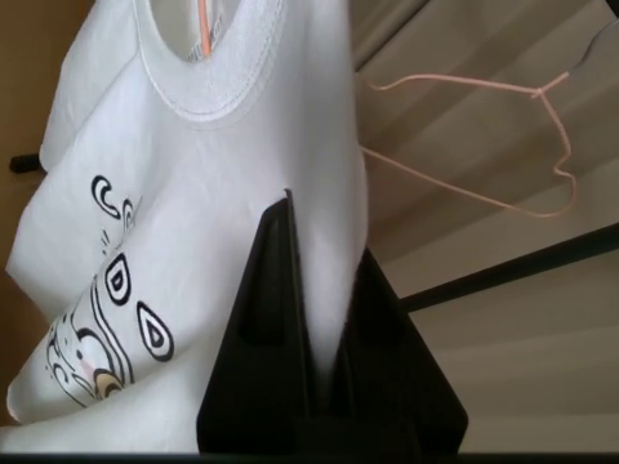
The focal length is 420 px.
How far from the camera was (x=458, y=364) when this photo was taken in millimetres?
1010

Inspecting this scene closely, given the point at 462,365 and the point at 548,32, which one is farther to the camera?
the point at 462,365

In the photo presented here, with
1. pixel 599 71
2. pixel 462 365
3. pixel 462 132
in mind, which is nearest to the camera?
pixel 599 71

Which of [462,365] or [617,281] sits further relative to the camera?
[462,365]

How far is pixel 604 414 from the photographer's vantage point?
80.5cm

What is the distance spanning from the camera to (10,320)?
3.126 ft

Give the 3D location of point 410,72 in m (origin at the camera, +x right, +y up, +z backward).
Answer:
(0.195, 0.312, -0.825)

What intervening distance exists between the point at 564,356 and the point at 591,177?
0.354 meters

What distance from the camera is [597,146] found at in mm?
664

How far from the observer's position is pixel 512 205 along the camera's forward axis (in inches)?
30.73

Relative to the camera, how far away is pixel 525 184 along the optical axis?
75.6 centimetres

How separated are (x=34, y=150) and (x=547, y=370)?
138.0cm

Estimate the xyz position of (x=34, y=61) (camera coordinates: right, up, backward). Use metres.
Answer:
(-0.848, 0.528, -1.190)

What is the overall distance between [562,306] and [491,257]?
0.145 m

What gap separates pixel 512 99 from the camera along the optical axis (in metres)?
0.725

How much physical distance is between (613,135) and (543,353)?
0.434m

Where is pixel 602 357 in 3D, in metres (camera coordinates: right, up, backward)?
(0.518, -0.223, -0.772)

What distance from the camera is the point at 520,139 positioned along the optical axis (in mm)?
738

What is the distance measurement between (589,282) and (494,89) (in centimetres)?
37.0

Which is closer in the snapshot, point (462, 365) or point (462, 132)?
point (462, 132)

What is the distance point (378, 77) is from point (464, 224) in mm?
350

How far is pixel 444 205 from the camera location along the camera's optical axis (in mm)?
877

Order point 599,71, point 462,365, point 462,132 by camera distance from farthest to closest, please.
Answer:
point 462,365, point 462,132, point 599,71
